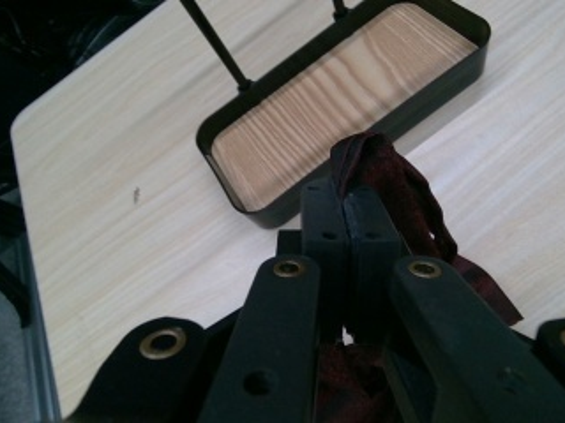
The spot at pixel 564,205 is 0.000m above the table.
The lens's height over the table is 0.231m.
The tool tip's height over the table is 0.130m.
